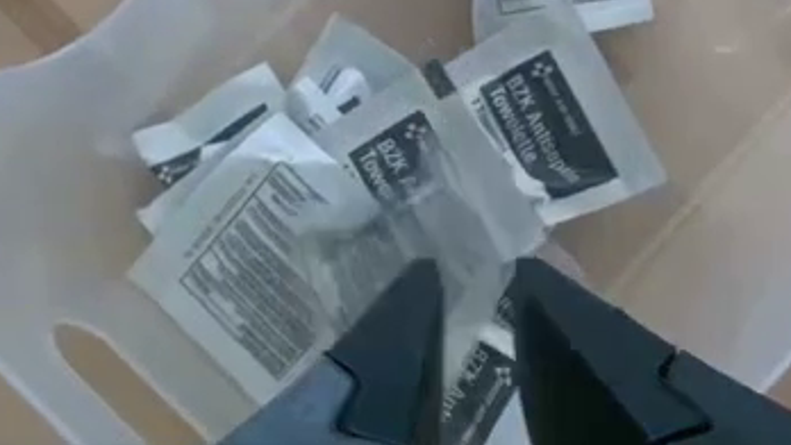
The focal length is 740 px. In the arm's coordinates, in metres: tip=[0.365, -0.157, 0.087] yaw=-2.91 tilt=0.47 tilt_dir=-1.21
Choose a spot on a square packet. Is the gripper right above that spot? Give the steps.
Square packet: at (437, 212)
Going straight down, the gripper lands at: (484, 280)
Error right in the picture ≈ -0.011 m
Error up in the picture ≈ 0.015 m
Picture right, in the arm's axes = (cos(yaw), sin(yaw)) = (cos(-2.91), sin(-2.91)) = (-0.973, -0.230)
Picture up, in the arm's axes = (-sin(yaw), cos(yaw)) = (0.230, -0.973)
Move = error right · picture right + error up · picture up = -0.011 · (-0.973, -0.230) + 0.015 · (0.230, -0.973) = (0.014, -0.012) m
Target = tip + move = (0.365, -0.157) + (0.014, -0.012) = (0.379, -0.169) m
Length of the move = √(0.014² + (-0.012)²) = 0.018 m
Lined up (within 0.02 m)? 0.018 < 0.02, so yes
